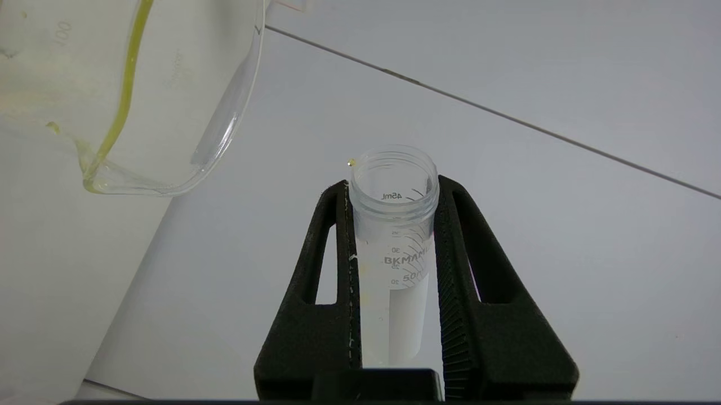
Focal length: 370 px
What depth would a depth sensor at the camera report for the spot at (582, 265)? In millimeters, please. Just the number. 406
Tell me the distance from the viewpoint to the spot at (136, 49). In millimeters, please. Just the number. 229
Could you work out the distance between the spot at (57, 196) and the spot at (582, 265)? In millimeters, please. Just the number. 469
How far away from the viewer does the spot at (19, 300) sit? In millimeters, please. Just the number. 207
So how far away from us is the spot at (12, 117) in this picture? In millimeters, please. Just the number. 165
